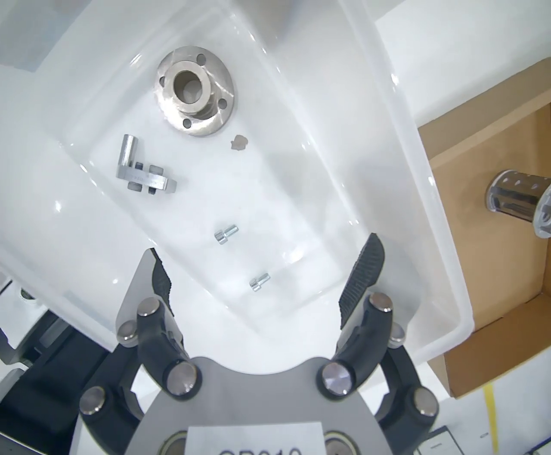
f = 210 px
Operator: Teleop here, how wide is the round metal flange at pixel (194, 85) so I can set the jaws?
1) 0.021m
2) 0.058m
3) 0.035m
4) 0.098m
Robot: 2
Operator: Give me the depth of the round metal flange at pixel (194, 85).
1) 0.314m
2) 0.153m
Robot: 2
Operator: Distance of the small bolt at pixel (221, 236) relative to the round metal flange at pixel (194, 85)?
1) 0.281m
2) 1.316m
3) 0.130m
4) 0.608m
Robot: 3
